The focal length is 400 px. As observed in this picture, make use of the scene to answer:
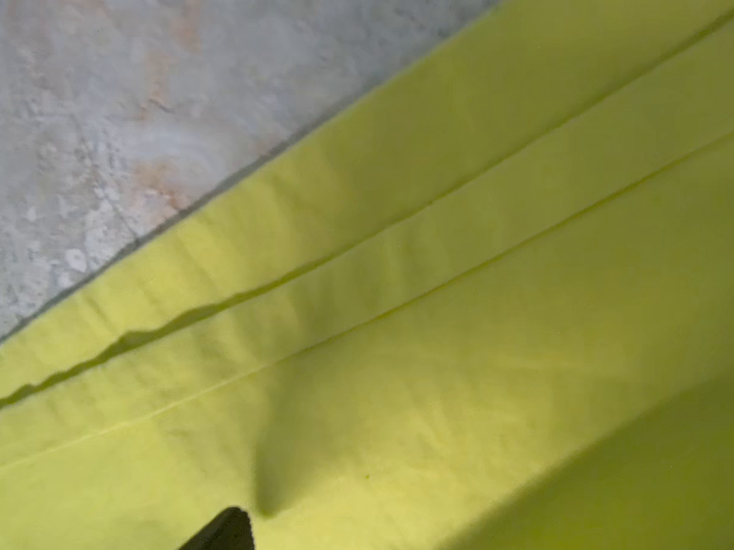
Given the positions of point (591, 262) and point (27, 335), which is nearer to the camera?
point (591, 262)

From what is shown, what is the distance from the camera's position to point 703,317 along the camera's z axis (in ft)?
0.242

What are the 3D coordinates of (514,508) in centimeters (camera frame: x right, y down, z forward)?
(3.8, 5.6, 9.5)

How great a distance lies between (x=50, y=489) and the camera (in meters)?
0.141

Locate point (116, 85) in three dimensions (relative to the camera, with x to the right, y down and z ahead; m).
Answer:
(-0.055, -0.040, 0.106)

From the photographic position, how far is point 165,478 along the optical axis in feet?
0.413

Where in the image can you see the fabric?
(665, 489)

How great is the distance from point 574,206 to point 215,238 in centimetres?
8.3

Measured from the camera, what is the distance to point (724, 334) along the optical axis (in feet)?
0.239

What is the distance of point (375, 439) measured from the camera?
0.104m

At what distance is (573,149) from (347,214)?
5.0 centimetres

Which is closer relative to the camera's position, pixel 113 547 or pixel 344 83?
pixel 344 83

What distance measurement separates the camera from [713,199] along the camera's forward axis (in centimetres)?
7.0

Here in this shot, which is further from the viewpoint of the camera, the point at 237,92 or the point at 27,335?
the point at 27,335

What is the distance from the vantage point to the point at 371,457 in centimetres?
10.5

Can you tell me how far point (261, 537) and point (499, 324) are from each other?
3.60 inches

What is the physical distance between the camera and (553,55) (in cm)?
7.4

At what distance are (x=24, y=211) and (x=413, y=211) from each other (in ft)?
0.335
